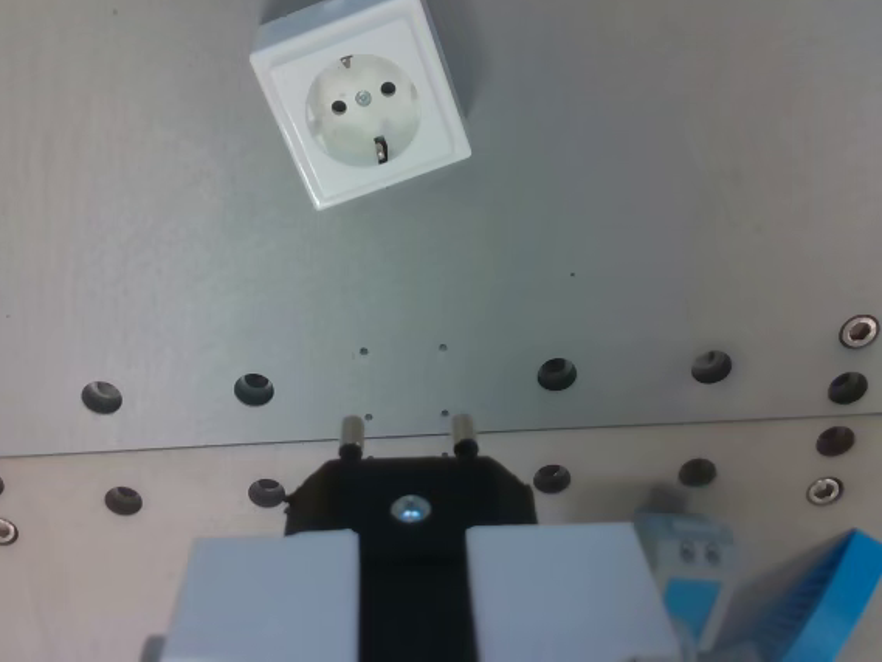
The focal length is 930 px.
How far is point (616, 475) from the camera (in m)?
0.46
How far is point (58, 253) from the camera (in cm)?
39.8
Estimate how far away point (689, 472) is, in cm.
46.1
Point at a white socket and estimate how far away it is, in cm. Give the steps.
Location: (349, 68)
Edge pixels: (327, 2), (392, 183)
Span in pixels = √((392 - 327)² + (183 - 2)²) = 192 px
Actual span ≈ 6.7 cm
Depth = focal length · actual span / span in pixels = 930 · 6.7 / 192 = 32.5 cm
